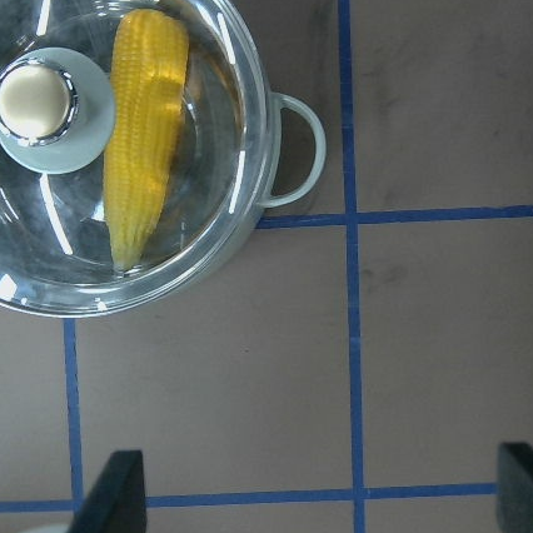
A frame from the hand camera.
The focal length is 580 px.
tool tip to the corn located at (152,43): 311 mm
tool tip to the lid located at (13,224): 329 mm
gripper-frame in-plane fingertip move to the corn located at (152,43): 93 mm to the left, 171 mm up
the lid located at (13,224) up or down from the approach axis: up
